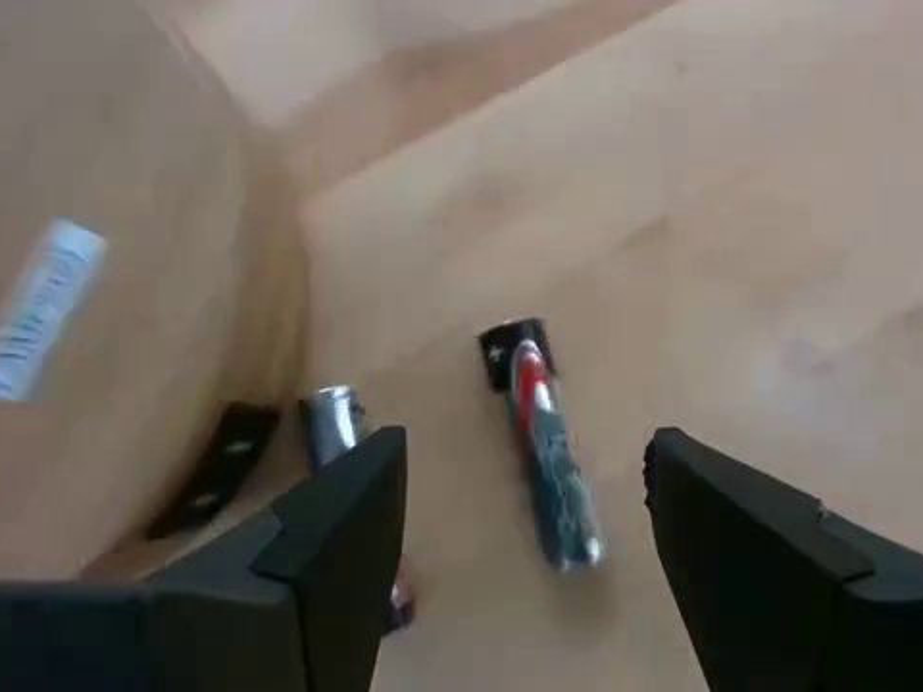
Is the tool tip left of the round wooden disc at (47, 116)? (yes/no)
no
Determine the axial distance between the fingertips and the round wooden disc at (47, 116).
approx. 3.8 cm
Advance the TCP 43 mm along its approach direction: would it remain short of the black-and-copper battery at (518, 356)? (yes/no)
no
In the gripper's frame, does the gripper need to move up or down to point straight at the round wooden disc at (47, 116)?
up
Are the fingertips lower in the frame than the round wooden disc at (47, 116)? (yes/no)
yes
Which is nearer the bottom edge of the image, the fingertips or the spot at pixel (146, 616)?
the spot at pixel (146, 616)
